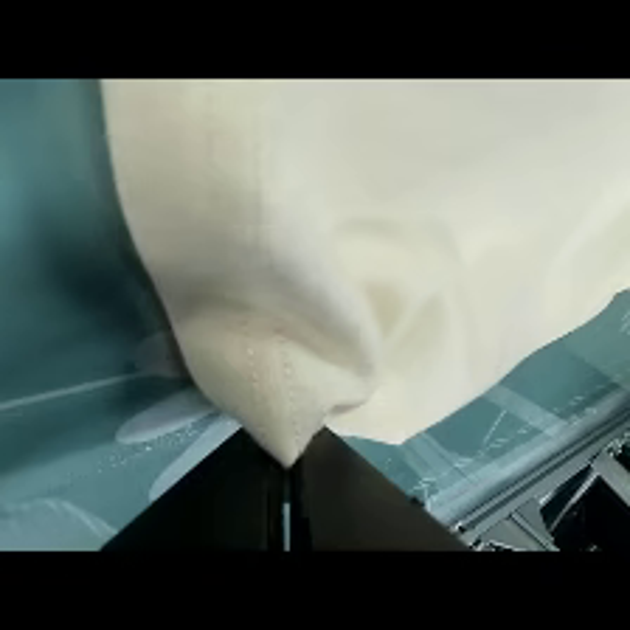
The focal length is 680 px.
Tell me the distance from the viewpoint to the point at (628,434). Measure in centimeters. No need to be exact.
About 50 cm
